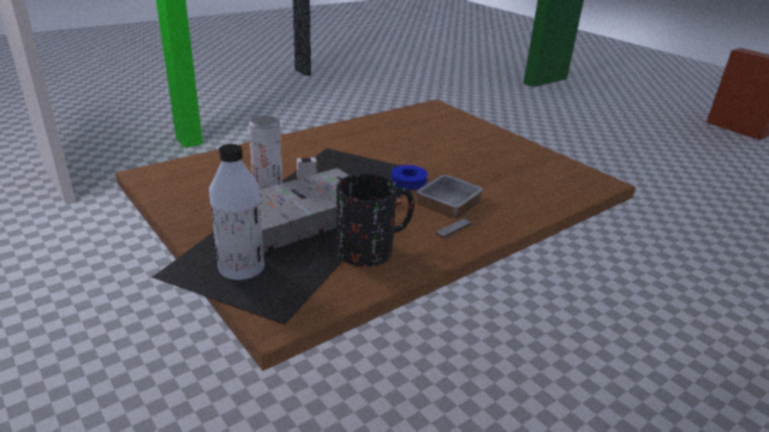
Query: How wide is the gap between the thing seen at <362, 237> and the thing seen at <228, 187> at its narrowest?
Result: Roughly 110 mm
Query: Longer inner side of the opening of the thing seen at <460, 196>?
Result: Roughly 86 mm
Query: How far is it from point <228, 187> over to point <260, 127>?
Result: Roughly 240 mm
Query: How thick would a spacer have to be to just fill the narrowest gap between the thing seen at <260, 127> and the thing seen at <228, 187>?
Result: Roughly 180 mm
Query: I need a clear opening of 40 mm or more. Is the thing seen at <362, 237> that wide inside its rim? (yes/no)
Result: Yes
